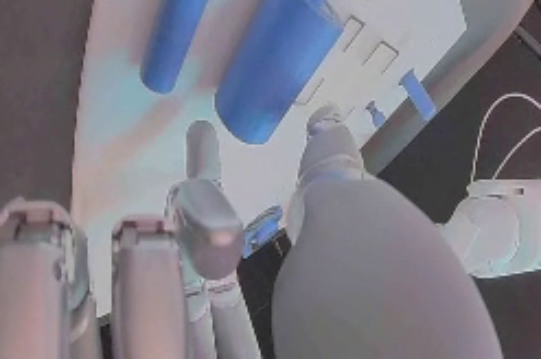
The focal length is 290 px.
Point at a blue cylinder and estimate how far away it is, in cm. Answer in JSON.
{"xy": [294, 25], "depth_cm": 10.0}
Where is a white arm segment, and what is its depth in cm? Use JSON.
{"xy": [502, 226], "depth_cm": 32.9}
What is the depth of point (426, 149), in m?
0.691
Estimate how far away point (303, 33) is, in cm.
10.2
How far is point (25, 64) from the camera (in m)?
0.074
